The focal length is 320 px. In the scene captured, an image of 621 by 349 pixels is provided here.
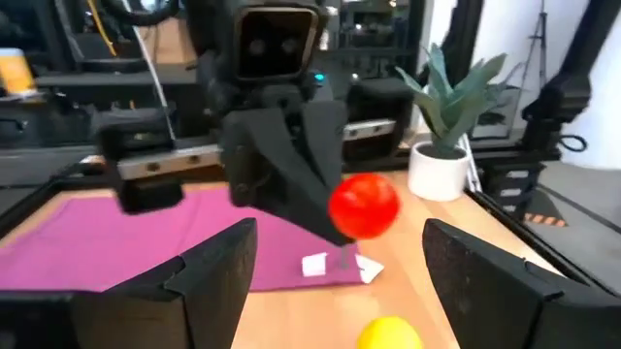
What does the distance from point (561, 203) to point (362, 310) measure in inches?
98.05

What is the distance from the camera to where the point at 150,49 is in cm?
82.8

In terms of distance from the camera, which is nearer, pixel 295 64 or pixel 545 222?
pixel 295 64

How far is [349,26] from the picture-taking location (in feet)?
11.131

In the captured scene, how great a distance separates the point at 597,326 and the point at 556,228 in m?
2.361

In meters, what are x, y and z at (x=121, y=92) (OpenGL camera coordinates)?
(-0.515, 0.229, -0.836)

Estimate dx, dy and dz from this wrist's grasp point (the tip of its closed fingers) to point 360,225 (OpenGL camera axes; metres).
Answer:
(0.006, 0.002, -0.001)

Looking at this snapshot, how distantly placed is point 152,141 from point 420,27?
3.566 metres

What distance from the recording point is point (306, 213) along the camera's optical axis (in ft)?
0.500

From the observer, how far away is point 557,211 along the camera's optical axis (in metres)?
2.064

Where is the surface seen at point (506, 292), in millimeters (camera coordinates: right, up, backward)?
(41, -24, -66)

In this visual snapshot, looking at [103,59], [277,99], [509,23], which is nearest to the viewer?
[277,99]

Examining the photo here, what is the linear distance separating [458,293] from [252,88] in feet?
0.501

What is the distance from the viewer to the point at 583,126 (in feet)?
7.499

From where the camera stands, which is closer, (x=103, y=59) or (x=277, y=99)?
(x=277, y=99)

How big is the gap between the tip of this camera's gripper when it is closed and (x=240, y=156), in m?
0.077

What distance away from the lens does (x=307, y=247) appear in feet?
1.346

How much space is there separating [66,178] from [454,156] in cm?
68.7

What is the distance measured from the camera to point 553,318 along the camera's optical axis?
2.17 inches

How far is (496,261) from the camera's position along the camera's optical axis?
72 mm

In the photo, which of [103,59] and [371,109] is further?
[103,59]

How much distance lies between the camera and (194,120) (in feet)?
2.890

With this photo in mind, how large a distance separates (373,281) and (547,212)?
7.381 feet

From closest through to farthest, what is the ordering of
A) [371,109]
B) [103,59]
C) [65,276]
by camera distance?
[371,109] < [65,276] < [103,59]

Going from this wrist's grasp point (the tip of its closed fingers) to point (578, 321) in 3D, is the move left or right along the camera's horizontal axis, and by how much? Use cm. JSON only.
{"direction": "right", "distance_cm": 3.3}

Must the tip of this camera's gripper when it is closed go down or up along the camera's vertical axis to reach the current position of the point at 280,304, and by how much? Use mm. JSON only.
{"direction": "down", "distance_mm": 115}

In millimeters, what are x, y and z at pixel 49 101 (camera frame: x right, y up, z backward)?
(-1291, 373, -1515)
